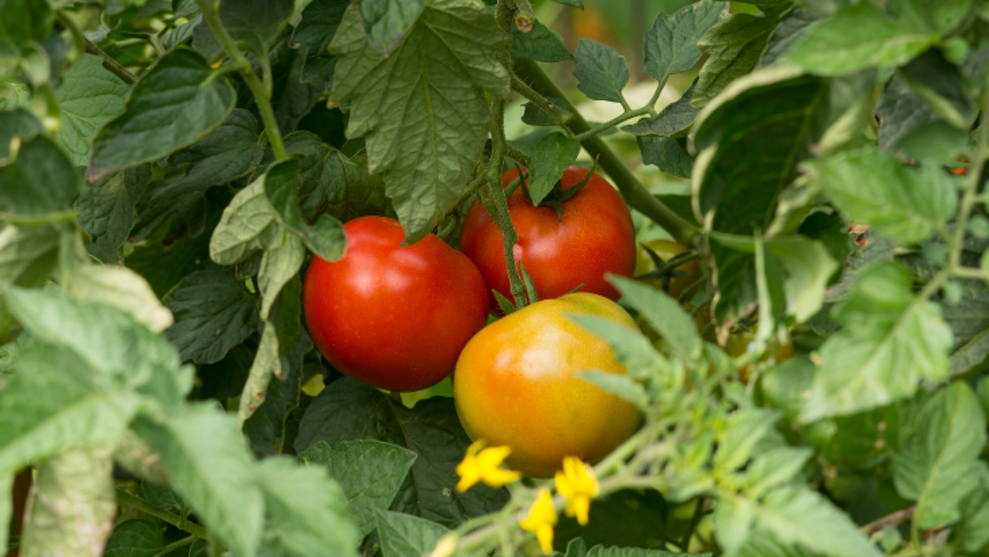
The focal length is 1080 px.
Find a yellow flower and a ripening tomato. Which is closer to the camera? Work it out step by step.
Yellow flower: pixel (577, 487), depth ≈ 31.4 cm
Ripening tomato: pixel (543, 385), depth ≈ 40.7 cm
Depths: 31.4 < 40.7
Closer: yellow flower
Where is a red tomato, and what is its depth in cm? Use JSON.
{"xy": [393, 306], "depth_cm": 43.9}
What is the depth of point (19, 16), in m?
0.318
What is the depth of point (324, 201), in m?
0.457
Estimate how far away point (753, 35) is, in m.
0.448
